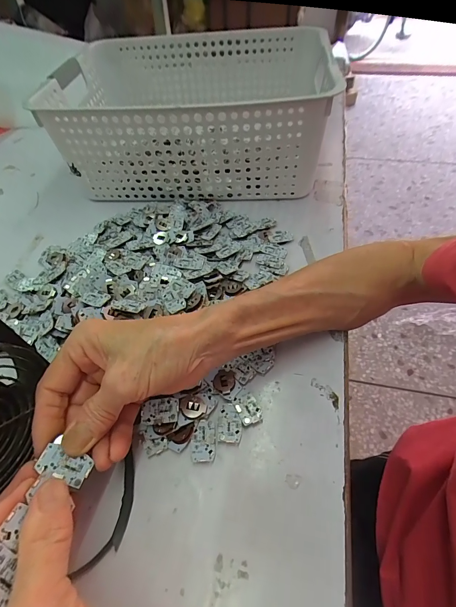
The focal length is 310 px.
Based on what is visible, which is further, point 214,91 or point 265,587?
point 214,91

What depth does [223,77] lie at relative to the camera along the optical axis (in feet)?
1.76

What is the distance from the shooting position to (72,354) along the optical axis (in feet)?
0.66

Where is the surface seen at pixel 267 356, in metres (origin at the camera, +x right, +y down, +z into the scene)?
(0.034, 0.046, 0.269)

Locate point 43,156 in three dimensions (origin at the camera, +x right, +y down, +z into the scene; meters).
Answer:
(-0.313, -0.251, 0.532)

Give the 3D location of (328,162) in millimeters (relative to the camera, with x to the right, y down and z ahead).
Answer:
(146, -205, 453)

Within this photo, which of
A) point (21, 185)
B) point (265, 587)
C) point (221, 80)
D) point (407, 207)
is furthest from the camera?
point (407, 207)

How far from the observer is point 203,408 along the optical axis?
239 millimetres

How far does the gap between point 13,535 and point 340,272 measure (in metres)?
0.26

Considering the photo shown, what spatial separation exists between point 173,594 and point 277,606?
6.1 cm

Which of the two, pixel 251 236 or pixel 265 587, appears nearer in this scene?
pixel 265 587

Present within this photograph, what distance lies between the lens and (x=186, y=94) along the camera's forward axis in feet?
1.81

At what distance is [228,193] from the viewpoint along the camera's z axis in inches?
16.16

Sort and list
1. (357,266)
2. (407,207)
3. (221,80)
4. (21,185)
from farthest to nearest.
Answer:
1. (407,207)
2. (221,80)
3. (21,185)
4. (357,266)

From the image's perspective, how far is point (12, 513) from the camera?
15.4cm

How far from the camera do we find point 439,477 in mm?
315

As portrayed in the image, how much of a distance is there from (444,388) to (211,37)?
117.7 cm

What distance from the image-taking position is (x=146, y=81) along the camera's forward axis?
540 mm

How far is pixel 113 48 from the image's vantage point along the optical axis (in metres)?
0.49

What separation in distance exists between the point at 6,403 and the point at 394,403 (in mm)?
1112

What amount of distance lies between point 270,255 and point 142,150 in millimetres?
192

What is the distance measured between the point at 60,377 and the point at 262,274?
20.4cm

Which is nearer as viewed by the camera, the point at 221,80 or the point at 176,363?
the point at 176,363
